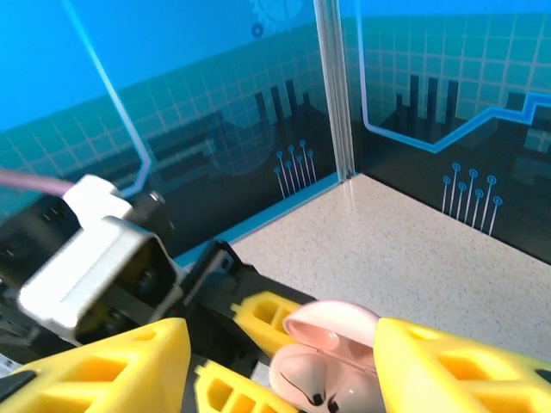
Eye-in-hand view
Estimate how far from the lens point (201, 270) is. 7.4 inches
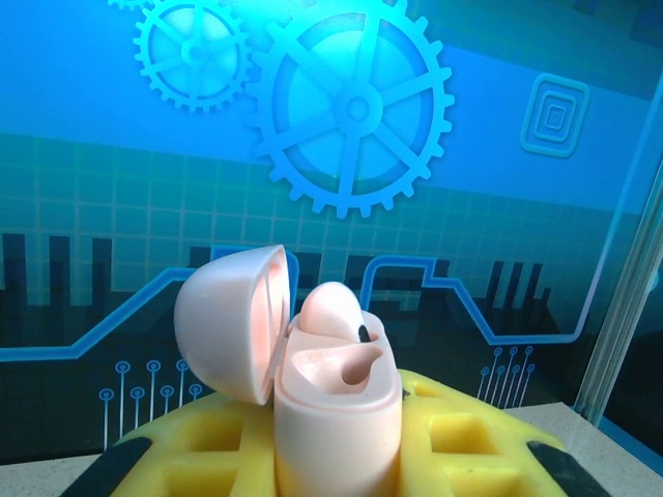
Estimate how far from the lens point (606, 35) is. 24.0 inches
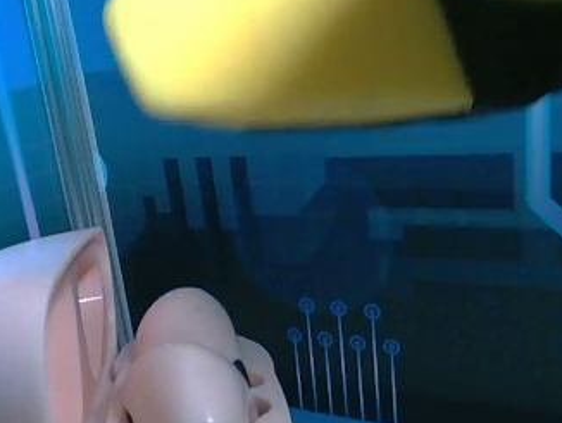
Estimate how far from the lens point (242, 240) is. 29.8 inches
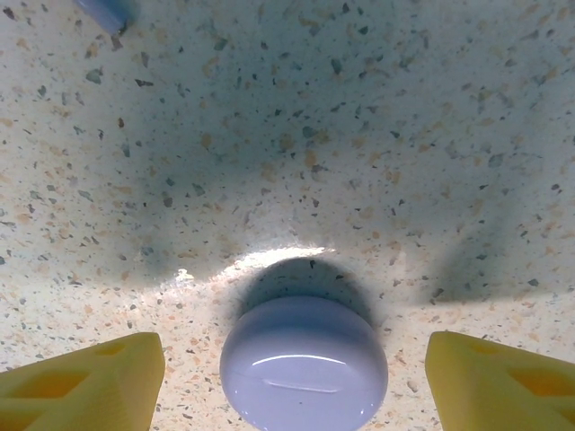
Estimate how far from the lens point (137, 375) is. 3.1 inches
